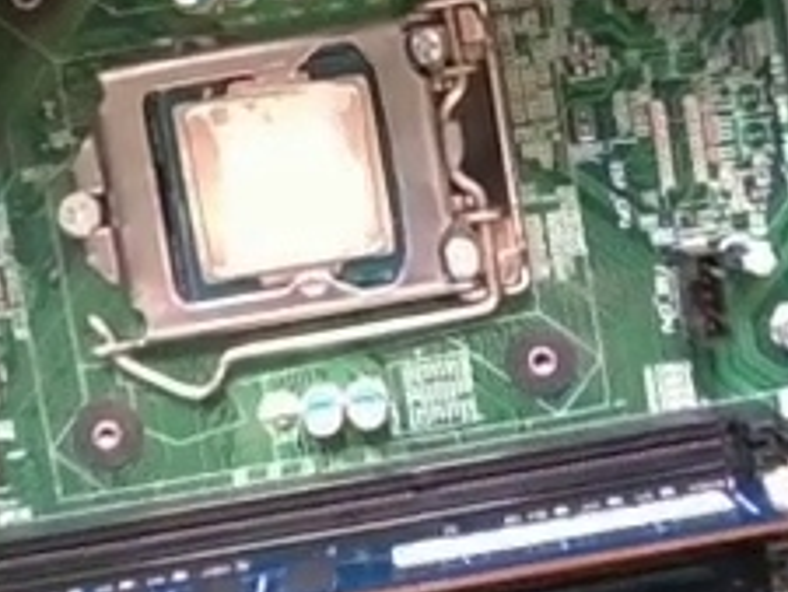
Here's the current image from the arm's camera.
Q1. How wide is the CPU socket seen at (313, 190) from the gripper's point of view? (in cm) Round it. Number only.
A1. 5

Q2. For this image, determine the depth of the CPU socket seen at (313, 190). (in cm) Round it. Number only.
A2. 23

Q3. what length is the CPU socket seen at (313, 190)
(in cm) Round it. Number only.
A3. 7

